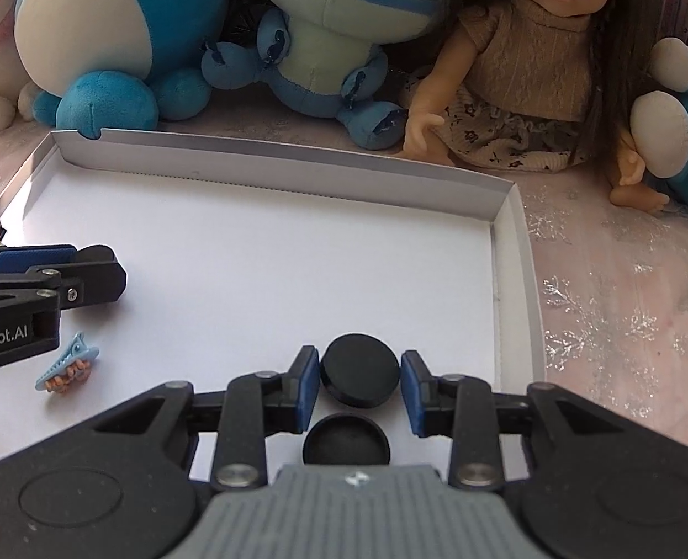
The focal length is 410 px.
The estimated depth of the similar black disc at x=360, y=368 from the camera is 0.156 m.
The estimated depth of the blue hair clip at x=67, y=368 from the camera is 0.156 m.
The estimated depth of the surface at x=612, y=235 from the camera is 0.230 m.
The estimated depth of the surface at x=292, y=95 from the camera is 0.265 m.
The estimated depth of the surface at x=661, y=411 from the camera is 0.160 m.
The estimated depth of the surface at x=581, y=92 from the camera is 0.226 m.
